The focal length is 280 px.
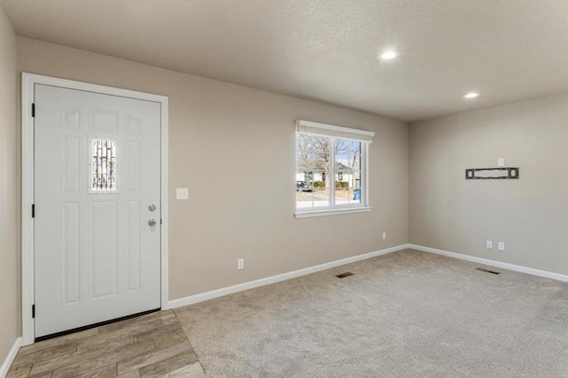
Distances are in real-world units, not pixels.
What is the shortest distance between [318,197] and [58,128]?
3167 mm

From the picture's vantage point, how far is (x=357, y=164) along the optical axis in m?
4.92

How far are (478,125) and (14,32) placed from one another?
5.64 meters

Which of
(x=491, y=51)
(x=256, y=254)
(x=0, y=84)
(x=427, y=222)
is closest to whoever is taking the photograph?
(x=0, y=84)

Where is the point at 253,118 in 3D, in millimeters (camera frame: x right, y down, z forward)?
(-379, -878, 3551)

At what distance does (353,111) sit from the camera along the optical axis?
15.2 ft

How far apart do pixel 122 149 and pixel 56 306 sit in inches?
57.2

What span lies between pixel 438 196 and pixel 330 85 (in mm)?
3068

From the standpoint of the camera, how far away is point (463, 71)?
9.65 ft

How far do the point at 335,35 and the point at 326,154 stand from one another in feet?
7.53

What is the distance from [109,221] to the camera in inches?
105

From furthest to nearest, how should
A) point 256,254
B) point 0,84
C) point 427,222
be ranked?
1. point 427,222
2. point 256,254
3. point 0,84

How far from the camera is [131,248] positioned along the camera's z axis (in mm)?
2766

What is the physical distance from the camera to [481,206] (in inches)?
176

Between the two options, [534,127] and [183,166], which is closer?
[183,166]

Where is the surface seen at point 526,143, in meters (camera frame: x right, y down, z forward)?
(3.45, -0.65, 3.99)

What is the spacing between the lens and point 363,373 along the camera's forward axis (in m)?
1.92

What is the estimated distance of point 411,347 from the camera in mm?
2217

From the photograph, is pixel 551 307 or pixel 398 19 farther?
pixel 551 307

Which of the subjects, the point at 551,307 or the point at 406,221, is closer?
the point at 551,307

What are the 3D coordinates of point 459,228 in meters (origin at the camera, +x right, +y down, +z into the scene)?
(2.97, 0.68, 4.76)

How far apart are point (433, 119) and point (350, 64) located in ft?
10.1

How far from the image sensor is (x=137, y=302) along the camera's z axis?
280cm
